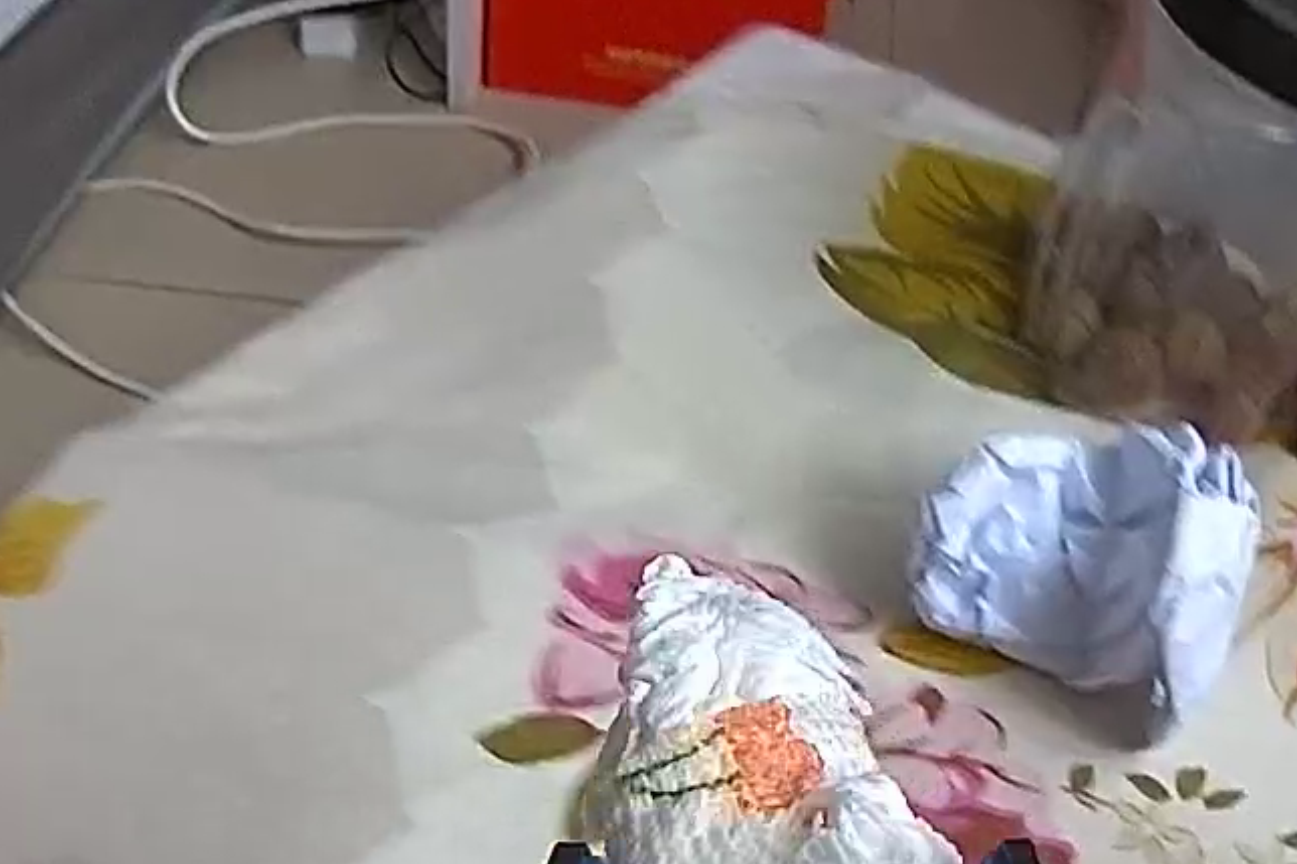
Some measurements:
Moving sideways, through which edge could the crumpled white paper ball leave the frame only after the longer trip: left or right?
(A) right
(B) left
(B)
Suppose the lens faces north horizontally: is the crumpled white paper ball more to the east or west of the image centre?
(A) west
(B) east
(B)
